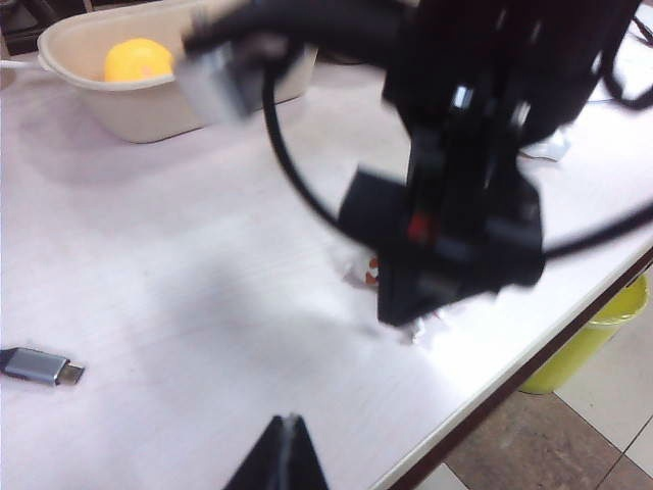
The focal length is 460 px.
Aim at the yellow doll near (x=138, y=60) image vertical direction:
Up
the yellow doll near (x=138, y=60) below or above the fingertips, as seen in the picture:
Above
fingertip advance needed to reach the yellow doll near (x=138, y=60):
253 mm
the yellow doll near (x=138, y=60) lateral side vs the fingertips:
Left
